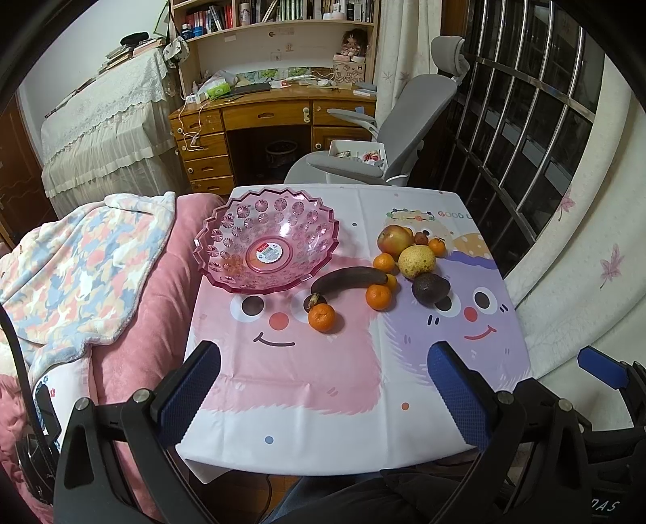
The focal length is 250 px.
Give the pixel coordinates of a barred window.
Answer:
(525,120)

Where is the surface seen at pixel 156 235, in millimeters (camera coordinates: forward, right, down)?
(684, -544, -127)

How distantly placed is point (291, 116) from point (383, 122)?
48.8 cm

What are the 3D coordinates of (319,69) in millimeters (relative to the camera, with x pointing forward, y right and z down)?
(1259, -17, -1383)

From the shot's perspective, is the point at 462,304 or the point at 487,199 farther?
the point at 487,199

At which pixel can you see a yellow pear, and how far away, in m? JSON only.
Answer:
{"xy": [417, 261], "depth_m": 0.420}

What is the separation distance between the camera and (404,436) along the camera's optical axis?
0.30 metres

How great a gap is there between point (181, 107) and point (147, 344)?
1.39 metres

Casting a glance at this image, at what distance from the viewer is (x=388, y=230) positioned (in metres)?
0.47

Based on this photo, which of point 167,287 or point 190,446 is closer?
point 190,446

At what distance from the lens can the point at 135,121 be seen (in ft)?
3.05

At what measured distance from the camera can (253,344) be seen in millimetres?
389

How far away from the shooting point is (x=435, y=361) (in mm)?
100

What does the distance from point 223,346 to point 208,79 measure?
1.76 m

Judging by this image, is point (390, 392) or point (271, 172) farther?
point (271, 172)

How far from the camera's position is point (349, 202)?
60.1 centimetres

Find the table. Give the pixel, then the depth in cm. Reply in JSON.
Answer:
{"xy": [323, 403], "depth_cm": 33.6}

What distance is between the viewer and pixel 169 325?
0.57m

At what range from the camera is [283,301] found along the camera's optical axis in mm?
439

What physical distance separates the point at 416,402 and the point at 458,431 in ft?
0.32

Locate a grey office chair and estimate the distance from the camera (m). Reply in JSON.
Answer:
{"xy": [384, 132], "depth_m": 0.949}

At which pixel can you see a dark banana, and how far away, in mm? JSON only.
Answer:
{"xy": [349, 279], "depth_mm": 436}

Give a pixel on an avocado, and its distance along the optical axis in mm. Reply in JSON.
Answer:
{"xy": [430, 287], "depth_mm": 400}
